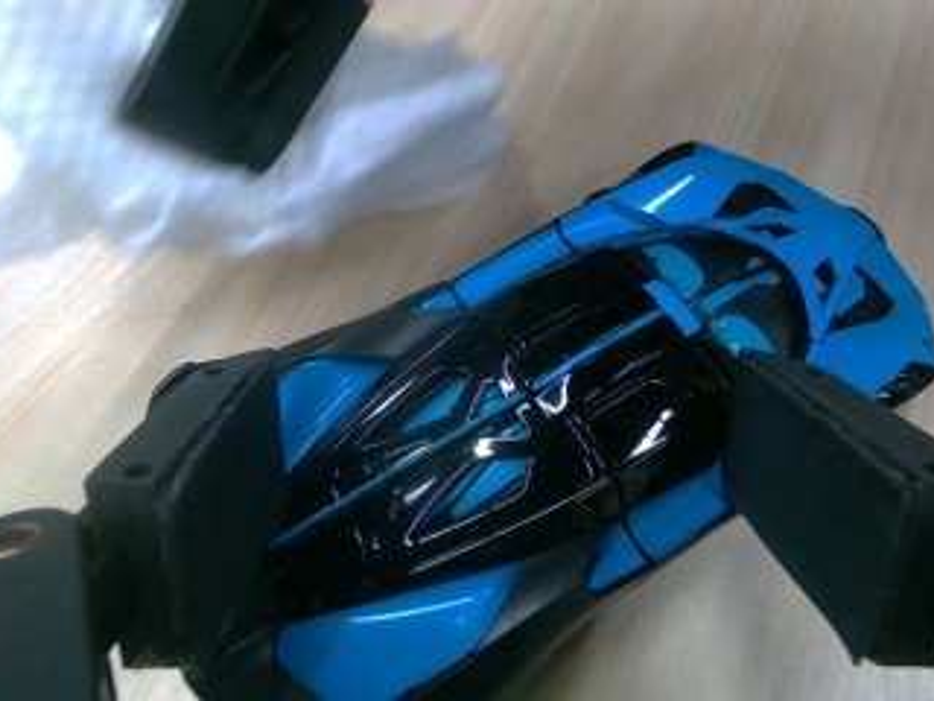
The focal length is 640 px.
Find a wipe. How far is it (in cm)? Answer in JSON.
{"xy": [398, 141], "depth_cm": 12.1}
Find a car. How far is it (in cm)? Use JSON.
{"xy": [506, 410], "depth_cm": 9.7}
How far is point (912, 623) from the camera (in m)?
0.063
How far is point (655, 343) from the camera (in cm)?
10.0
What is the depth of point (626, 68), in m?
0.178
